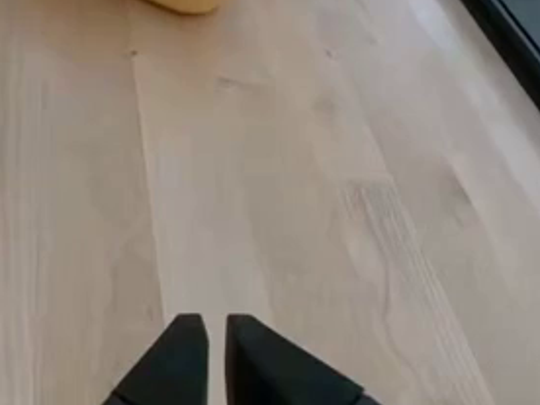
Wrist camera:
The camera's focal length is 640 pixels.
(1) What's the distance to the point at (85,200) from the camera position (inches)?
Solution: Looks like 9.8 in.
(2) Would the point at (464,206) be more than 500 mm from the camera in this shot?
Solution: no
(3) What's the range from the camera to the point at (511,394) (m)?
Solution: Approximately 0.279 m.
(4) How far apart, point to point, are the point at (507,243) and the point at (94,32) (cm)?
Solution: 24.2 cm
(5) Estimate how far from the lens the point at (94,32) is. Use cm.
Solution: About 32.7 cm.
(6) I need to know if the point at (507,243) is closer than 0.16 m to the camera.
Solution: no
